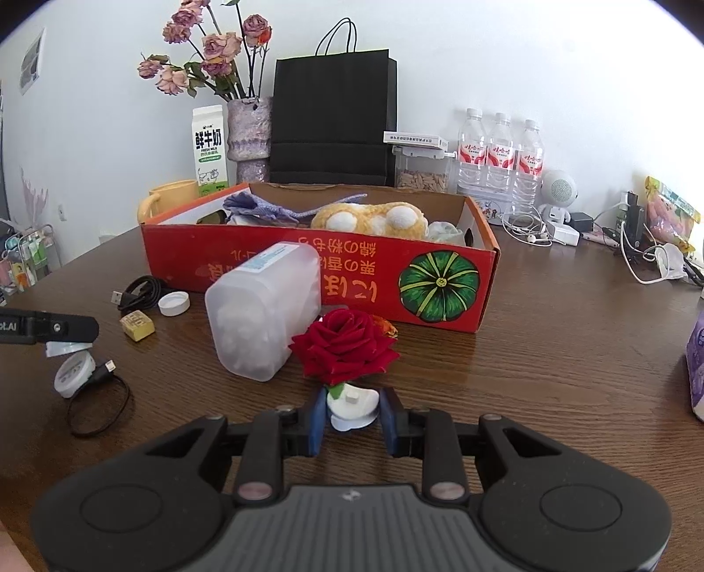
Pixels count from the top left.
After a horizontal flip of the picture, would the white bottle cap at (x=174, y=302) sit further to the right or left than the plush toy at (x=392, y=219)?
right

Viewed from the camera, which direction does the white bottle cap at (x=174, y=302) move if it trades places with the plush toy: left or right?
right

